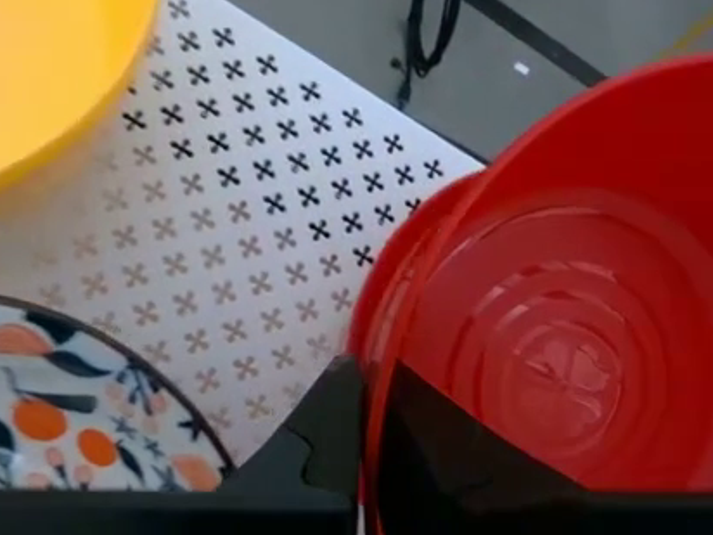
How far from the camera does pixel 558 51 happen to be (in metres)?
1.586

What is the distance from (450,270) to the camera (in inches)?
5.26

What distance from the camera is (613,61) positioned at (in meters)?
1.656

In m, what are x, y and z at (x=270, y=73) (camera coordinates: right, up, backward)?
(-0.028, 0.062, -0.179)

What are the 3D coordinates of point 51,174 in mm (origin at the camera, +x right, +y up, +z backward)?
(-85, 26, -149)

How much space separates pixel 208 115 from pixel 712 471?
0.172 meters

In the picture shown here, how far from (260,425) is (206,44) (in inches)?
4.62

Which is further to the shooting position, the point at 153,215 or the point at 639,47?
the point at 639,47

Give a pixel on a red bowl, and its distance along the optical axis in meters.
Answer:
(611, 295), 0.146 meters

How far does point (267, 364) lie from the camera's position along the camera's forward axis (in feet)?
0.518

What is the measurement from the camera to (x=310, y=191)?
175mm

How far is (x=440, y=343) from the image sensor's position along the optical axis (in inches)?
5.26

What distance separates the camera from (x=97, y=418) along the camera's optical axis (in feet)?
0.372

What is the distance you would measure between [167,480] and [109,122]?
0.103m

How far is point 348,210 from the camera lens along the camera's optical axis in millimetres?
178

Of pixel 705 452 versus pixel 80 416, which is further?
pixel 705 452

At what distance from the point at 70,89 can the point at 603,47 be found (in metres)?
1.779

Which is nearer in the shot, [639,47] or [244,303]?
[244,303]
